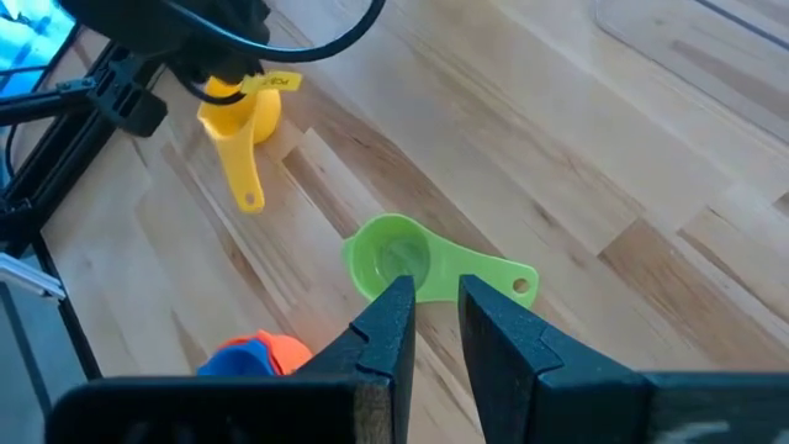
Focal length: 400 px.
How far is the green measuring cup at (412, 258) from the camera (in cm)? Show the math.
True span ≈ 12.7 cm
Endpoints: (342, 255), (517, 263)
Span in pixels = sqrt((517 - 342)^2 + (263 - 255)^2) = 175 px
Distance = focal length * true span / span in pixels = 400 * 12.7 / 175 = 29.0 cm
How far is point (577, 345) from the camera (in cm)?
6.8
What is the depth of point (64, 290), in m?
0.482
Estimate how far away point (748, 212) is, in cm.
24.1
